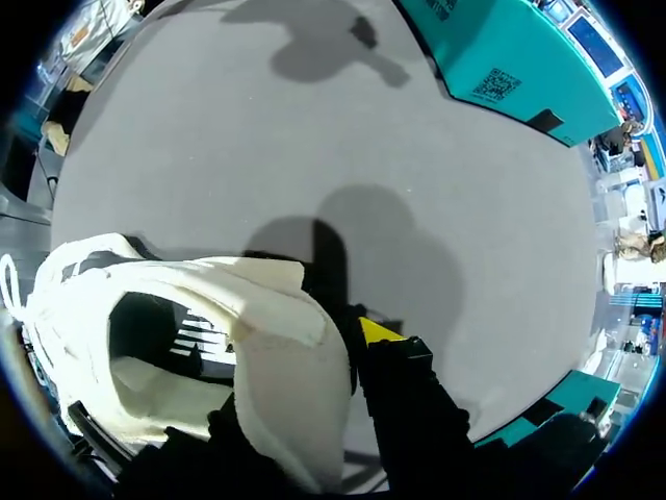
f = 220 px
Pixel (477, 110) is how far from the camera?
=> 17.0 cm
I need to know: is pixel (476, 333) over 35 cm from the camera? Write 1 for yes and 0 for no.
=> 0
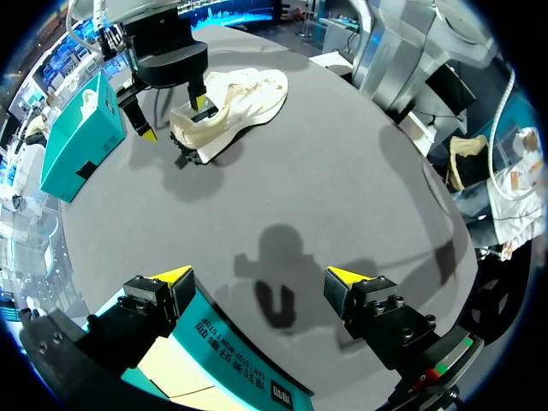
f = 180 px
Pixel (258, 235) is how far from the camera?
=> 29.8 cm
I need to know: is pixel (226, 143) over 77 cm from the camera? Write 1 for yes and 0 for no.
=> 0
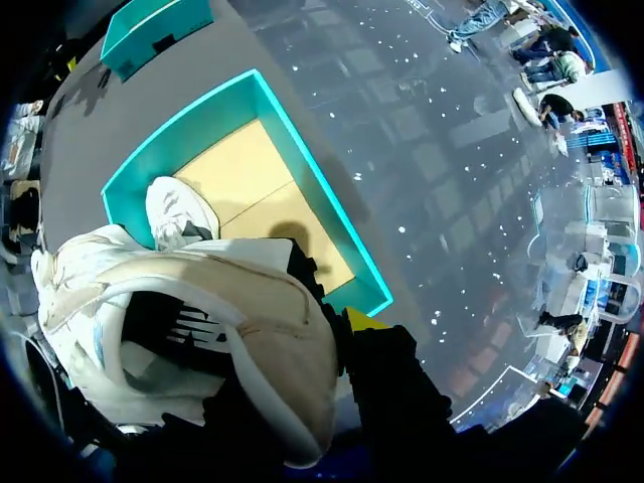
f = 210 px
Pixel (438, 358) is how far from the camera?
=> 47.5 cm
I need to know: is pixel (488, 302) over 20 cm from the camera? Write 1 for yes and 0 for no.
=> 1
